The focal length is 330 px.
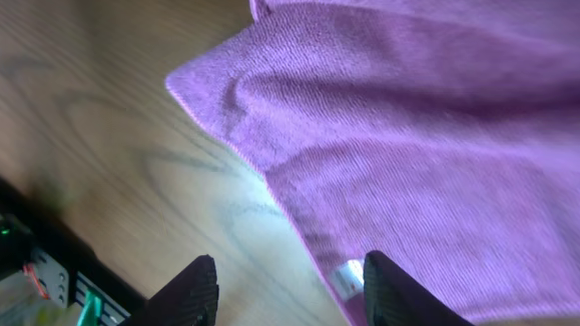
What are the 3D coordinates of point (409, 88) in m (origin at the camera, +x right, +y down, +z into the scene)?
(0.065, -0.041, 0.178)

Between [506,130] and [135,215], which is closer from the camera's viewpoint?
[506,130]

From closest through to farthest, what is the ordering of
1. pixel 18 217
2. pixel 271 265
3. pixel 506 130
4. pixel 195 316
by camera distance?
pixel 195 316 < pixel 506 130 < pixel 271 265 < pixel 18 217

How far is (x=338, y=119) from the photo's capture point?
185 millimetres

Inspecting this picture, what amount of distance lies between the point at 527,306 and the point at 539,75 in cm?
13.0

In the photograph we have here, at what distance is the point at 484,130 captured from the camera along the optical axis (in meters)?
0.159

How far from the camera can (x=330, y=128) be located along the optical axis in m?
0.195

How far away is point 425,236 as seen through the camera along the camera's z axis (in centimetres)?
20.2

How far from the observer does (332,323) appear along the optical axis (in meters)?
0.252

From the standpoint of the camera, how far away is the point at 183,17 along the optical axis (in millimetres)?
229

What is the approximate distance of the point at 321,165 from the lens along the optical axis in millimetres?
217

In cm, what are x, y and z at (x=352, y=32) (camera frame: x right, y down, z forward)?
(3.4, -7.1, 17.6)

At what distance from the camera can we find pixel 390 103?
0.177 metres

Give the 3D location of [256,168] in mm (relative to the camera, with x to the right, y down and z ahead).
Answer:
(-23, 4, 229)

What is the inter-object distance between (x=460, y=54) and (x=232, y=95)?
0.127 metres

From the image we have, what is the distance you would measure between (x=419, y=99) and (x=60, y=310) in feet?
1.473

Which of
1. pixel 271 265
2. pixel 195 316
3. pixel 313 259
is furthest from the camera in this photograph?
pixel 271 265

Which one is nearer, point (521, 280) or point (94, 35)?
point (521, 280)

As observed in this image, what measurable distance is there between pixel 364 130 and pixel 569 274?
5.19 inches

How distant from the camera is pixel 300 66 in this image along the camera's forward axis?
0.595 feet

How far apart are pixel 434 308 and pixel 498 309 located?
17.5cm

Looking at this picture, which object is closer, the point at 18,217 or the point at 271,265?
the point at 271,265

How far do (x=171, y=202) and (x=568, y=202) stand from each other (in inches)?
10.89
